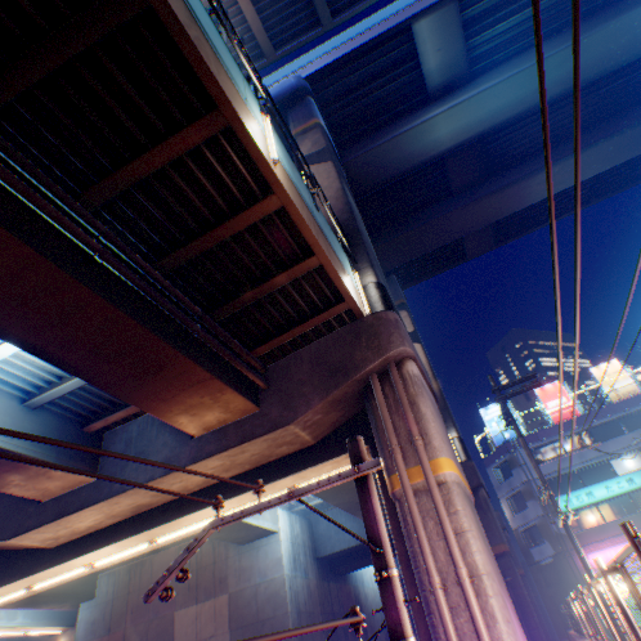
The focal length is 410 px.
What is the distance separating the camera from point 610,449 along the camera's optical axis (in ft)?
110

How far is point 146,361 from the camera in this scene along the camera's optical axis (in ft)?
29.4

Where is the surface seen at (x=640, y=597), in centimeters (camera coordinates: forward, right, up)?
(415, 360, -312)

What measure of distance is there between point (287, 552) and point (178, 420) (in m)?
12.2

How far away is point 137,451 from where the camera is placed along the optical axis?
39.8 feet

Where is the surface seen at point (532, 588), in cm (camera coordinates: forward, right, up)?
(5618, 3146, -3981)

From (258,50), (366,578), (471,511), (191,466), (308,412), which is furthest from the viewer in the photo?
(366,578)

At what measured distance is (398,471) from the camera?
869 cm

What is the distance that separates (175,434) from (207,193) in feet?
22.7

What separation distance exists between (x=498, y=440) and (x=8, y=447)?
1569 inches

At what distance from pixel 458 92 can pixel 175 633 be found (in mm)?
31137

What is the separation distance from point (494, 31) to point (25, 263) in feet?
81.4

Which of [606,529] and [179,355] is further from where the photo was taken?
[606,529]

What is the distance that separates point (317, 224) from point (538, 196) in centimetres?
2410

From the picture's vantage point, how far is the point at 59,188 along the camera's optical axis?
7234 mm

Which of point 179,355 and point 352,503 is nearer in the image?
point 179,355

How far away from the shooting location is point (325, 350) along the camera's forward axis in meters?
11.1

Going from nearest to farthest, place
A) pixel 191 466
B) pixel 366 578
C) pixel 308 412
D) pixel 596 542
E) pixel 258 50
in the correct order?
pixel 308 412 → pixel 191 466 → pixel 258 50 → pixel 366 578 → pixel 596 542

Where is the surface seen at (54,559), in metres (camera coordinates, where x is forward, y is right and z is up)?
(13.16, -8.20, -7.47)

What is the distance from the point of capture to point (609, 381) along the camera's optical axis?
1504 inches

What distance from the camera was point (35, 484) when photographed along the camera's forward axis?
12016 mm

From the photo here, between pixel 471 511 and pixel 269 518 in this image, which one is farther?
pixel 269 518

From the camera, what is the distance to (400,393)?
9.72 m
